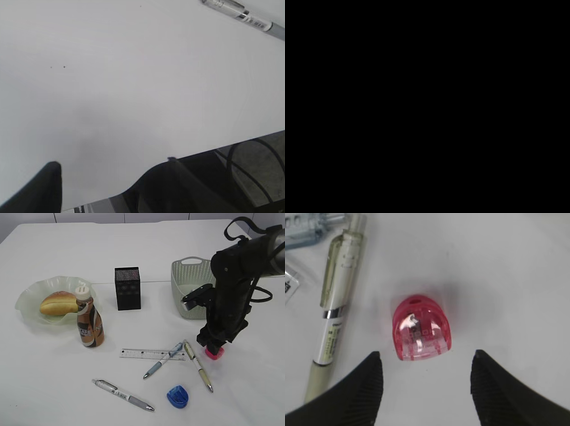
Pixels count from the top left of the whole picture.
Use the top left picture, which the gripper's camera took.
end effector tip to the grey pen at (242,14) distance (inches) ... 10.4
